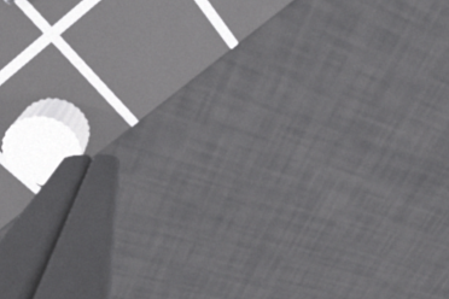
Query: How far in front of the end effector tip, along its axis, is the cap near (45, 139)?
Result: 4 centimeters.
Query: What forward advance puts the fingertips level with the surface at (417, 113)?
Result: 9 centimeters.
Query: In this wrist-cam shot, is the cap near (45, 139) on the left or the right side of the fingers?
Result: Left.
Query: how far left or right do the fingers have to go to be in line with the surface at (417, 113)
Result: Right by 13 centimeters.
